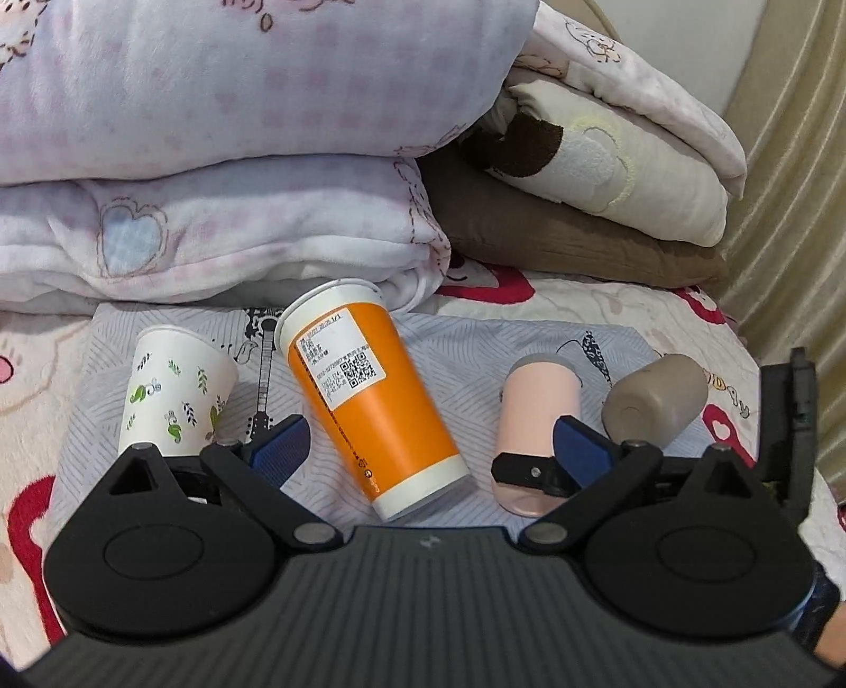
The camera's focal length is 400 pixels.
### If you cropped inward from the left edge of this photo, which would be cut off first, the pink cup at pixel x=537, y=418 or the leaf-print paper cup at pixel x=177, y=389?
The leaf-print paper cup.

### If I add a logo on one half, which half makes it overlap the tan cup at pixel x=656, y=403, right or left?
Right.

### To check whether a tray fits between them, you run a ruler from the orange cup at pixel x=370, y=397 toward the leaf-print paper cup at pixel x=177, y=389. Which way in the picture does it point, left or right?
Left.

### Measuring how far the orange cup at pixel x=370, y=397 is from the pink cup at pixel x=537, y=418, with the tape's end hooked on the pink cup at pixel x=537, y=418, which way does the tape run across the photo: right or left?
Left.

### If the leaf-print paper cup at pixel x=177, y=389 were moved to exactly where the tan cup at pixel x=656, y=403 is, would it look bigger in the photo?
No.

